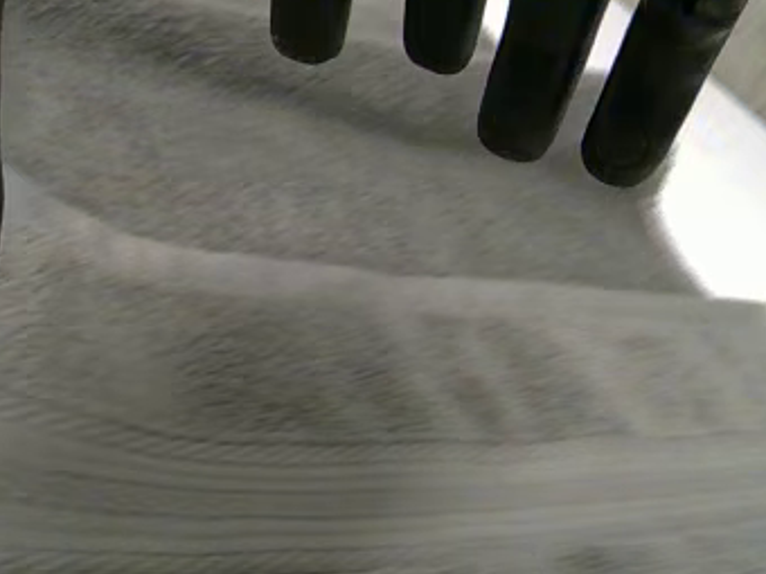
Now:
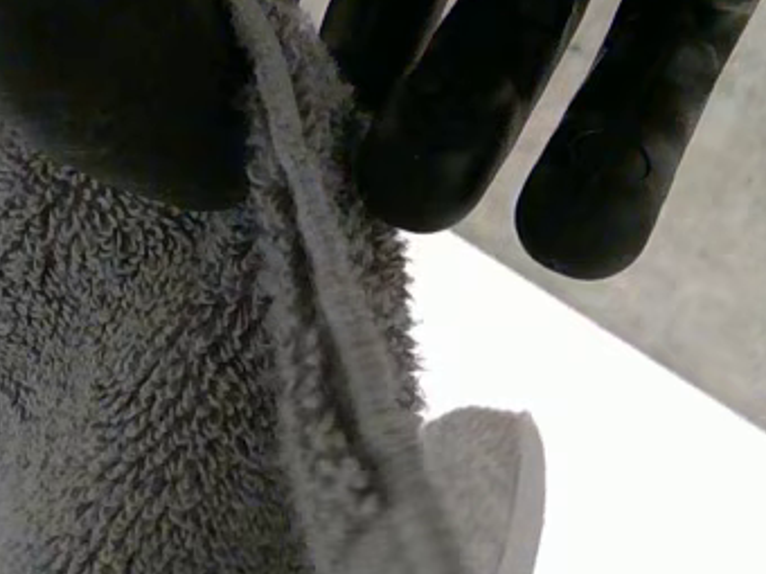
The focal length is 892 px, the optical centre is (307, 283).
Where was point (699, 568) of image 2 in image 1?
out of view
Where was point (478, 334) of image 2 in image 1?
out of view
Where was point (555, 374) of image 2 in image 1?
out of view
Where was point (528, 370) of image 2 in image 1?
out of view
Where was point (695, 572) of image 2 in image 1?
out of view
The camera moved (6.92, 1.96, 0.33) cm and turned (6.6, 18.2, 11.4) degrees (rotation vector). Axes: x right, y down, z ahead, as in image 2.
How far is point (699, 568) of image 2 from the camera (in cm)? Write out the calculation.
Match in image 1: out of view, so can't triangulate
Depth ≈ 45.5 cm
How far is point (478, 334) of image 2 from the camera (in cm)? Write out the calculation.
Match in image 1: out of view, so can't triangulate
Depth ≈ 58.1 cm
